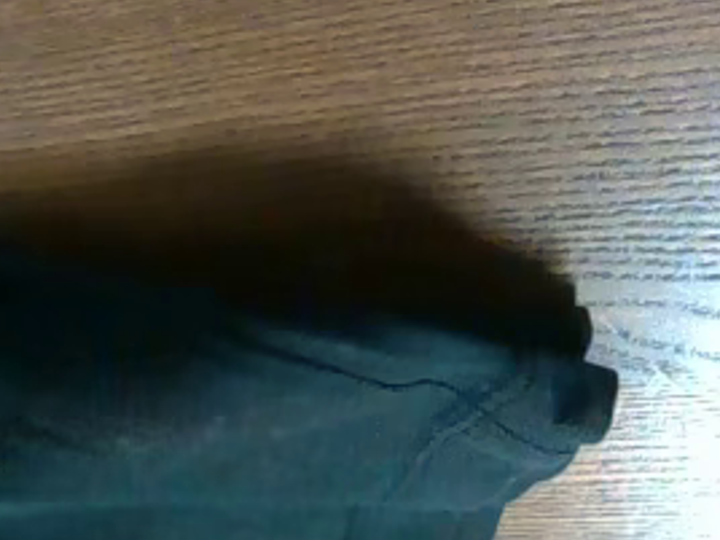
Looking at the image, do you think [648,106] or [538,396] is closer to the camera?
[648,106]

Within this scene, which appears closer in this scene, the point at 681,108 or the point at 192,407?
the point at 681,108

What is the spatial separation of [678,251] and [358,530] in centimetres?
10.1

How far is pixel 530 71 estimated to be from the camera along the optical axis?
161 millimetres

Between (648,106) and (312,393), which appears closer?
(648,106)

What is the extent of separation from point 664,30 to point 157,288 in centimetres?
11.4

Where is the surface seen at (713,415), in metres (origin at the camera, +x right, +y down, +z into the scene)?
(0.076, 0.031, 0.193)

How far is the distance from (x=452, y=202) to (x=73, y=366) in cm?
8.8

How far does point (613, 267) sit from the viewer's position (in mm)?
178

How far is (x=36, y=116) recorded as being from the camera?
6.96 inches

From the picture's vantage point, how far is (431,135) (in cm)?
16.9

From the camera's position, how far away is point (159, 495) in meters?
0.207

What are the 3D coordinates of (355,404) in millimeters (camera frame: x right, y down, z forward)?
(-1, 28, 186)

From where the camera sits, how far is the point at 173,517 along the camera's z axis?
0.716 ft

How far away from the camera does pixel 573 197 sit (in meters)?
0.172

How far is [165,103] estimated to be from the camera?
172mm

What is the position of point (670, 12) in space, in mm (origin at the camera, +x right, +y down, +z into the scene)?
(55, -46, 153)

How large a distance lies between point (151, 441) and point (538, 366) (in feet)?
0.277

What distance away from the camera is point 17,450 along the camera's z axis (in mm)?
194

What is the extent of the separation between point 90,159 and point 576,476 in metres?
0.130

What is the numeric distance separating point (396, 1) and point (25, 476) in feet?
0.436
